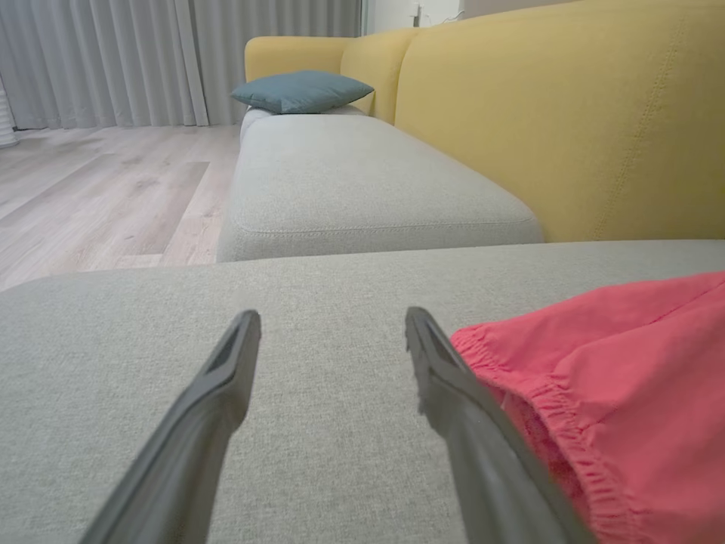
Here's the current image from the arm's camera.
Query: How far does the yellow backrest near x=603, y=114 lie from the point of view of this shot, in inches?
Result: about 23.4 in
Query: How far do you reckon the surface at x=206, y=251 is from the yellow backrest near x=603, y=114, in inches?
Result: about 41.9 in
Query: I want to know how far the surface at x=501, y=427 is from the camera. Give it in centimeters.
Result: about 6.8 cm
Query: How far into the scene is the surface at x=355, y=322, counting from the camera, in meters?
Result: about 0.289 m
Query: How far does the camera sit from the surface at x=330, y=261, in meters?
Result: about 0.408 m
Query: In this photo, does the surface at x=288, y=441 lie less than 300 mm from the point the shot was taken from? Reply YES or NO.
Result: YES
